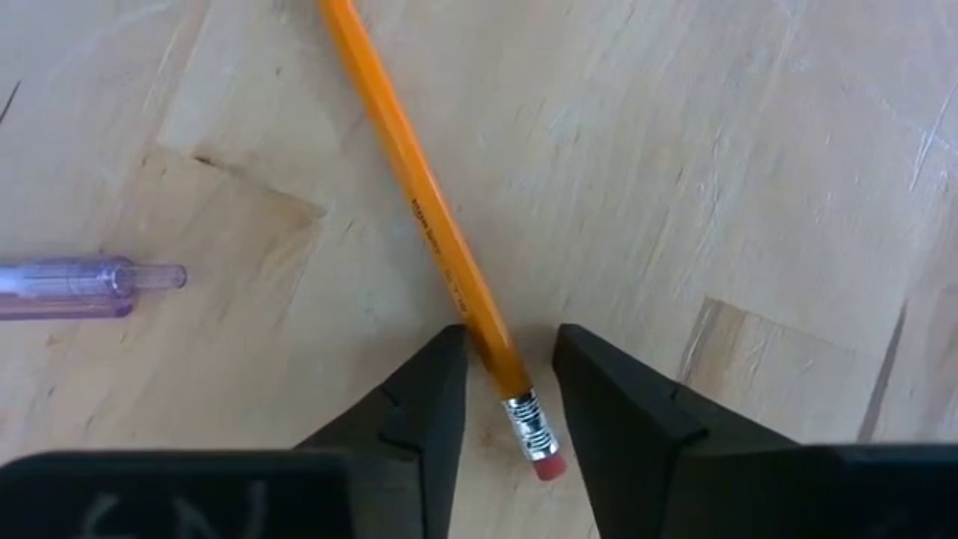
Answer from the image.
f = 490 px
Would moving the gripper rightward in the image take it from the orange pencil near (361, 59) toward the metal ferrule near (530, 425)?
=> Yes.
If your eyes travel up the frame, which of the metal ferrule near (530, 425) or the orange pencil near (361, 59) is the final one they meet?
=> The orange pencil.
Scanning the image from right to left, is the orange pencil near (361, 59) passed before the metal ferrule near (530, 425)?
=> No.
